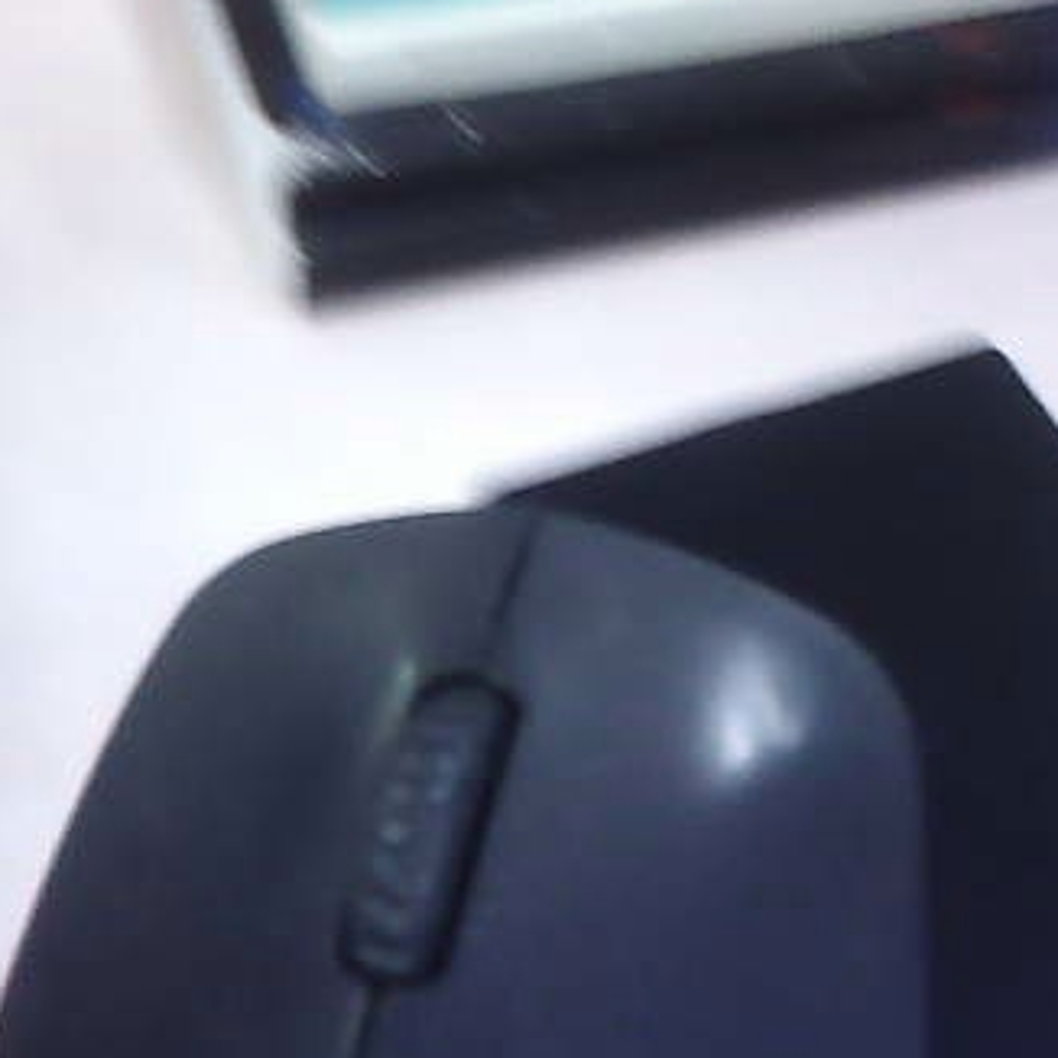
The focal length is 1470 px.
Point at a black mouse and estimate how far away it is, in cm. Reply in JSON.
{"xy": [472, 955], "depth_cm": 8.5}
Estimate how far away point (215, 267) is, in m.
0.456
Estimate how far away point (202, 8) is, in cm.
48.2
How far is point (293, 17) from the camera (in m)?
0.437
